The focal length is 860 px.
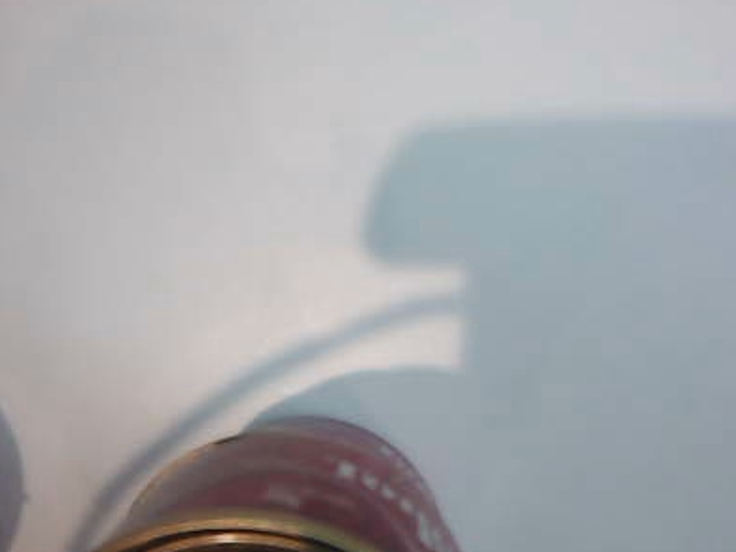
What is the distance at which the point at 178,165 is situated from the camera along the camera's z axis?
174mm

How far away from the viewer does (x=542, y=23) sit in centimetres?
16.9

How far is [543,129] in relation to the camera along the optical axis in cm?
16.7

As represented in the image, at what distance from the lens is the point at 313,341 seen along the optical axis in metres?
0.169

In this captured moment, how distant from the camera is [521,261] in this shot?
16.6 centimetres

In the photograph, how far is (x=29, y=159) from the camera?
17.7 cm

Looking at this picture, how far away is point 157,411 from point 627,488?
9.2 centimetres

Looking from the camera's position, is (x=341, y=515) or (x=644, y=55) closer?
(x=341, y=515)

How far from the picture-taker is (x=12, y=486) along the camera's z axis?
6.84 inches

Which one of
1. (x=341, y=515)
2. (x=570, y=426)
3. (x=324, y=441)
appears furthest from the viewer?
(x=570, y=426)

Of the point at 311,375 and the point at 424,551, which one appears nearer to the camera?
the point at 424,551

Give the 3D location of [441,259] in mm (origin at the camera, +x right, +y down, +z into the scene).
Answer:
(14, -3, 168)

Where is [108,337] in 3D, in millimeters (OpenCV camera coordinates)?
(-53, 13, 173)

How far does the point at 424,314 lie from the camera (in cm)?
16.7

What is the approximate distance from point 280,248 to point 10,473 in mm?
73

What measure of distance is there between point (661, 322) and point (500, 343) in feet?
0.098

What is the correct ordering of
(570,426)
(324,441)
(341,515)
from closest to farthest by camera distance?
(341,515), (324,441), (570,426)

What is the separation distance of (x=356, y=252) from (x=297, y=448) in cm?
5.2

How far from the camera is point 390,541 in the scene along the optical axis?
4.01 inches

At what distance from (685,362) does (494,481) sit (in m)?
0.042

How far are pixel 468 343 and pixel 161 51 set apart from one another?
85 mm

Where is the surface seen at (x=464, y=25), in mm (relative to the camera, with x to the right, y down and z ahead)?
(19, -48, 170)
